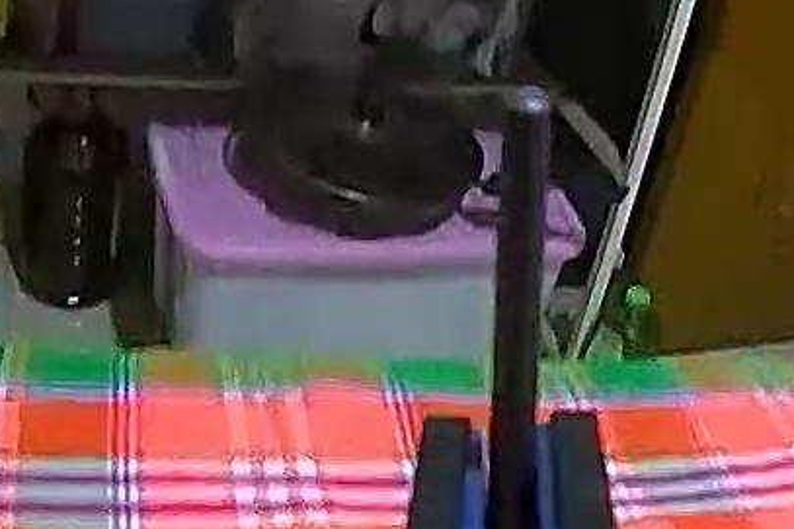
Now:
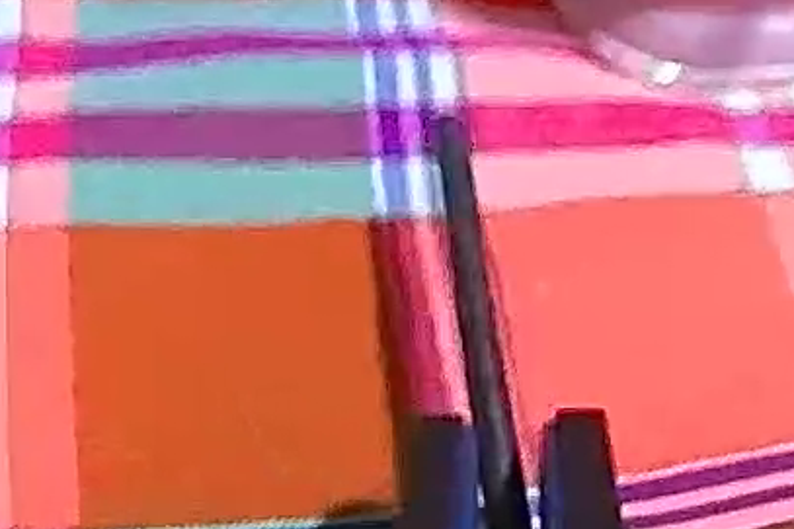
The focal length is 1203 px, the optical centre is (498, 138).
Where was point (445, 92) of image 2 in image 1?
out of view
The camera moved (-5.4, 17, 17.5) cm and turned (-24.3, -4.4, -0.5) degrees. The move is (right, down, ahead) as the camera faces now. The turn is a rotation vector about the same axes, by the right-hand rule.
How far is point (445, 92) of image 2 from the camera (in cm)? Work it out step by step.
Match in image 1: out of view, so can't triangulate
Estimated depth: about 18.0 cm
